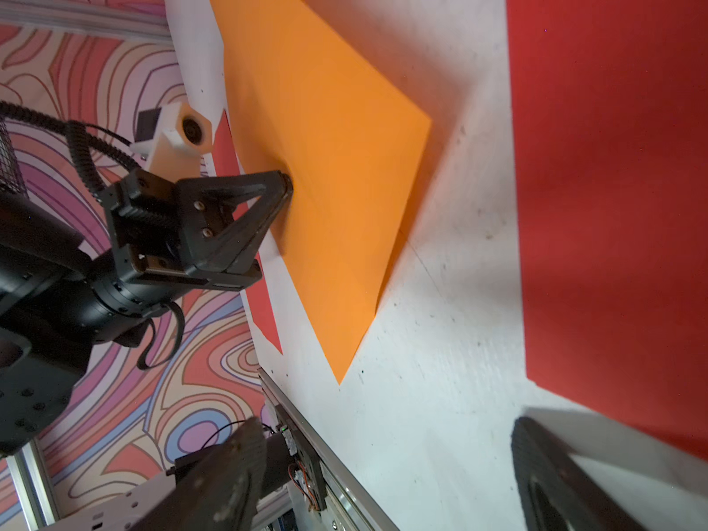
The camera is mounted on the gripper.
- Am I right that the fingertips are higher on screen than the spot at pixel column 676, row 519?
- yes
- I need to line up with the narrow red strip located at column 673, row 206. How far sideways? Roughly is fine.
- right by 5 cm
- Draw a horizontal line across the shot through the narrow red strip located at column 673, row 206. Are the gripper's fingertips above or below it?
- below
